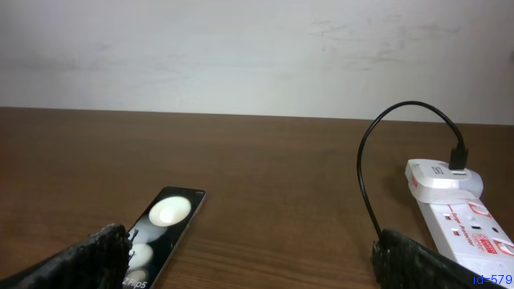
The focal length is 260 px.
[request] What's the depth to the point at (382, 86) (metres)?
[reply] 0.548 meters
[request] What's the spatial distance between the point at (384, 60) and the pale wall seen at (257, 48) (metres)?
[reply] 0.264 meters
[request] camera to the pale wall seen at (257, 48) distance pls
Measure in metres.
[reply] 0.572 meters
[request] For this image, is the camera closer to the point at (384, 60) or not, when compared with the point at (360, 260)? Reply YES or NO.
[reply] NO
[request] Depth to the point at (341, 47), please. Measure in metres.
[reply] 0.532 meters
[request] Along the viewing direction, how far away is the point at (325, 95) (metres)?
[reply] 0.588 meters
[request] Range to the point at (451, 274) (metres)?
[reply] 0.061 meters
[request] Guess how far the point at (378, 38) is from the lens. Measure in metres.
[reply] 0.509 meters
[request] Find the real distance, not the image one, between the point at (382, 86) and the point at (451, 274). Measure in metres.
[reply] 0.557 meters
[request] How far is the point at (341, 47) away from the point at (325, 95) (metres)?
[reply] 0.108 meters
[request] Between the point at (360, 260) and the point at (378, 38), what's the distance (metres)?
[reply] 0.424 meters
